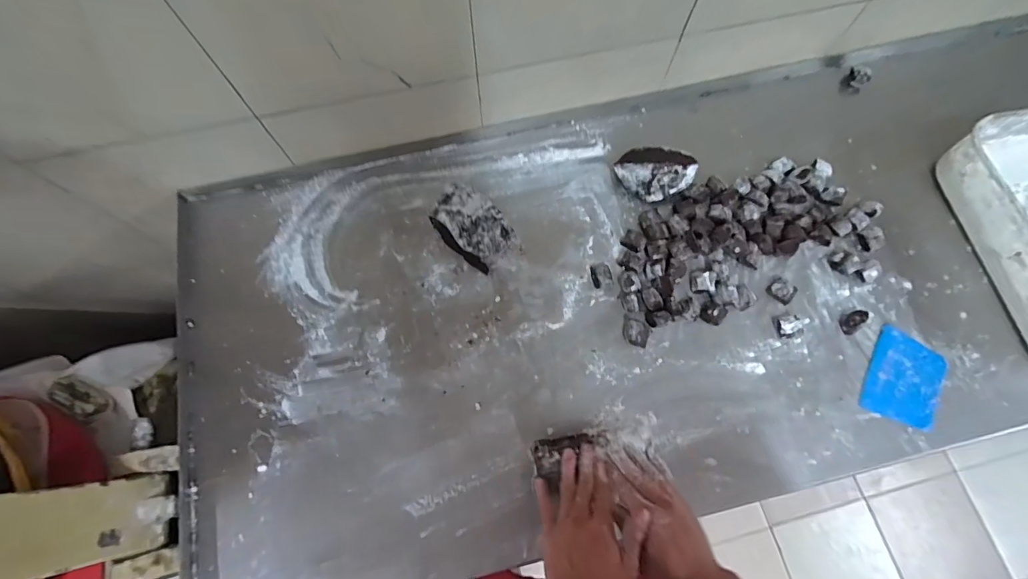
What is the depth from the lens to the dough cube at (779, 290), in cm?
64.7
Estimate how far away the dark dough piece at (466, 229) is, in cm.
66.4
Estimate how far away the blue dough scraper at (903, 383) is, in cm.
62.0
